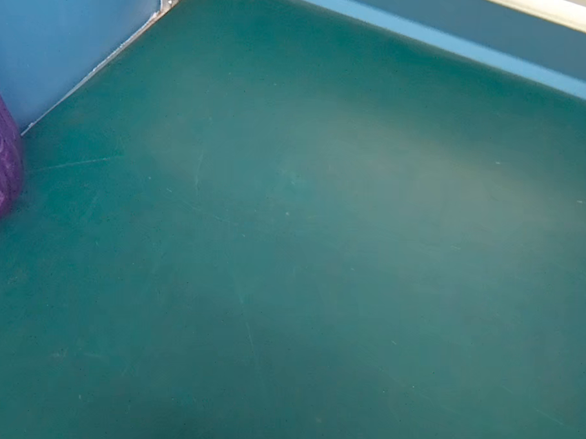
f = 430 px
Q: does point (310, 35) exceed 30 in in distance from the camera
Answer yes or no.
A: No.
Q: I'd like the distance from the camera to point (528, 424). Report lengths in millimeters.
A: Approx. 223 mm.
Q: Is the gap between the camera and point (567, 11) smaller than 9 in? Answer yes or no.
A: No.
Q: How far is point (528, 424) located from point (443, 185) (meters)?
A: Approx. 0.156 m.
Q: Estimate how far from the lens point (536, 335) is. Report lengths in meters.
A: Approx. 0.259 m.
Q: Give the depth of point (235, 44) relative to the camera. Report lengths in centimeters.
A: Approx. 38.3 cm.
